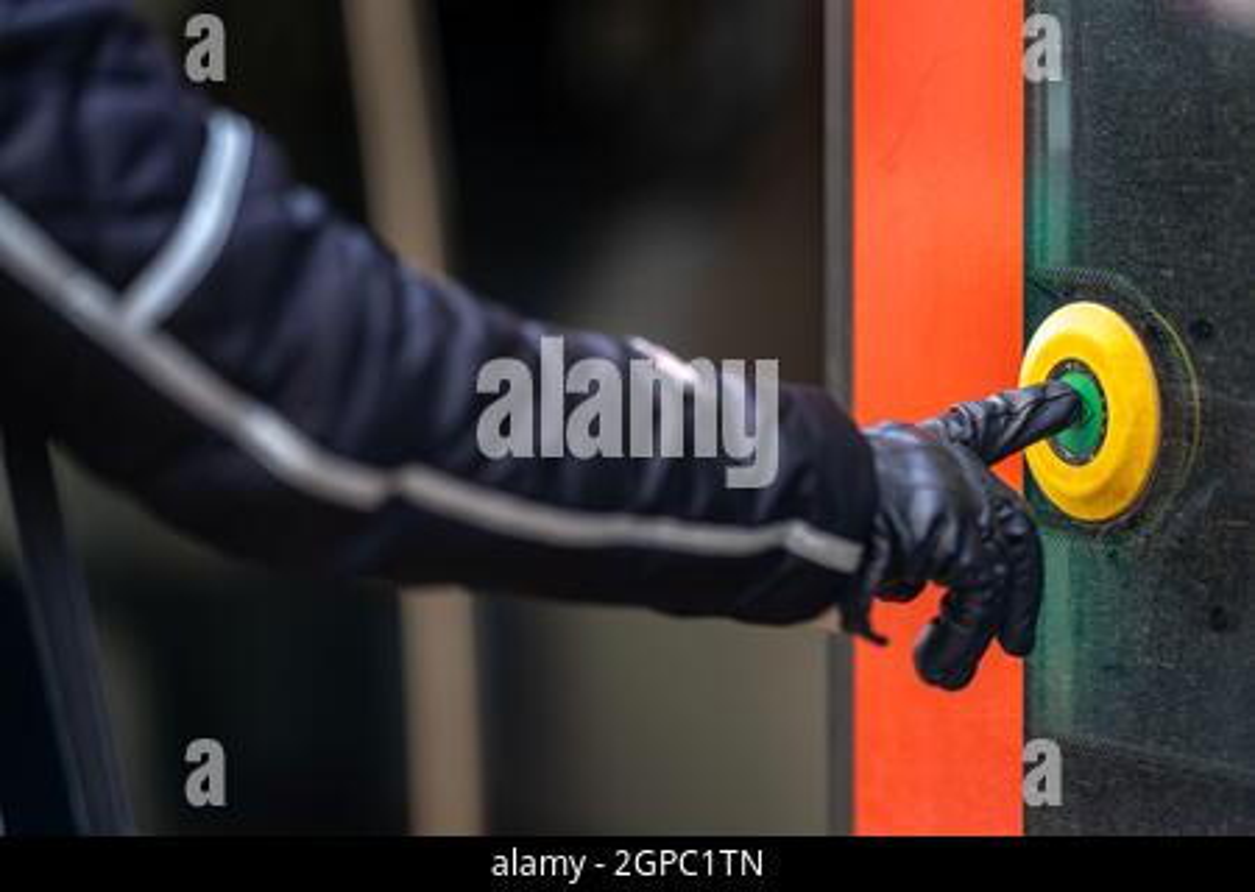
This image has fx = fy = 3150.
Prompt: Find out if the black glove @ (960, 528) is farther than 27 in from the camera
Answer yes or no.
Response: yes

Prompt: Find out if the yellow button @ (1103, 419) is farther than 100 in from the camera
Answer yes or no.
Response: no

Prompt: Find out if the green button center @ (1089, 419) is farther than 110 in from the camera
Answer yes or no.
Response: no

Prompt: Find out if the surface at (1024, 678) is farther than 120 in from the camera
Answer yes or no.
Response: no

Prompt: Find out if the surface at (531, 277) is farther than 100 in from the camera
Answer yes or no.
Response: no

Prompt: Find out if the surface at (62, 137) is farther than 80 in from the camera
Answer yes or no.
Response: no

